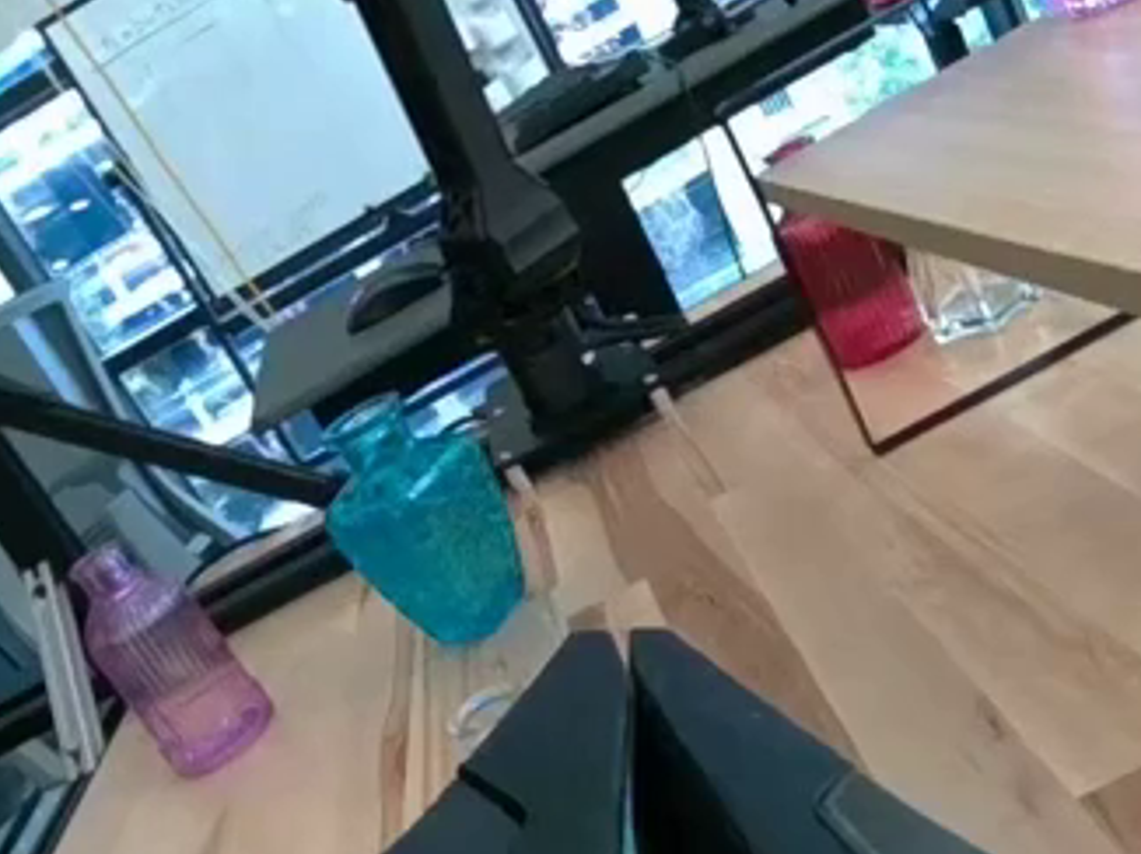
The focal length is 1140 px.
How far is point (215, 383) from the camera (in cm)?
353.9
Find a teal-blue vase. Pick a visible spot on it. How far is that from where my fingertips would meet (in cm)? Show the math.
Where the fingertips would meet: pixel (627, 674), depth ≈ 10.9 cm
Teal-blue vase: pixel (418, 516), depth ≈ 55.7 cm
Ahead = object depth - fingertip depth = 55.7 - 10.9 = 44.8 cm
Right of the fingertips ≈ -5.9 cm
Down from the fingertips ≈ -0.1 cm
Distance = sqrt(ahead^2 + right^2 + down^2) = sqrt(44.8^2 + (-5.9)^2 + (-0.1)^2) = 45.2 cm
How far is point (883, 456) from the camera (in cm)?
53.9
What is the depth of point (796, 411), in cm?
64.0
